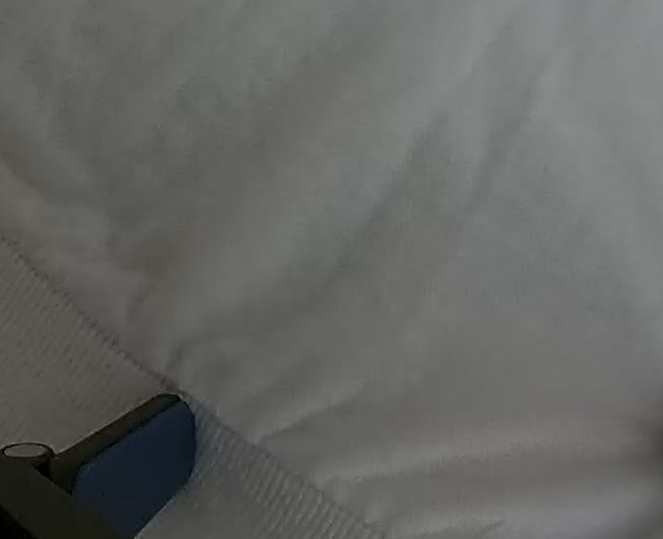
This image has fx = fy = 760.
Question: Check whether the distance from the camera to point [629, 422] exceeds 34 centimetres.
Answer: no

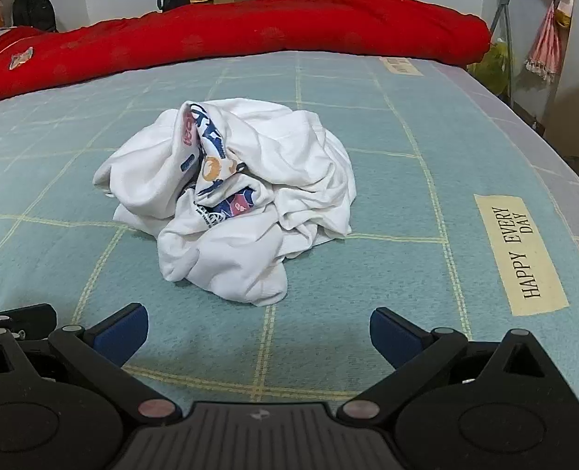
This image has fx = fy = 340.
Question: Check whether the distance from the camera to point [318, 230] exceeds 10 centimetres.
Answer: yes

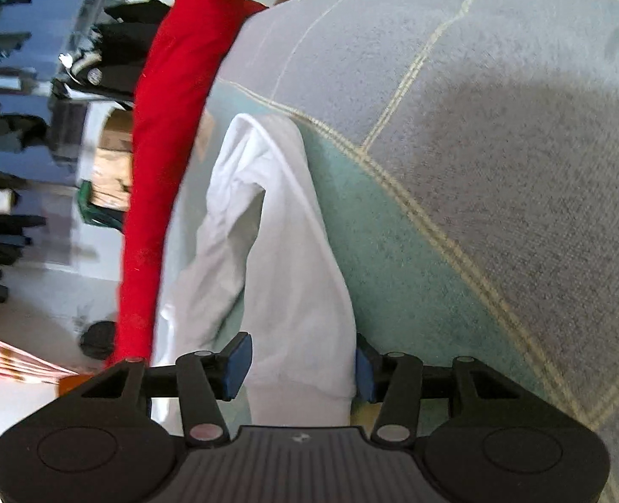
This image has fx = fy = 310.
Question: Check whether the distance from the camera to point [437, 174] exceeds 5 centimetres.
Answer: yes

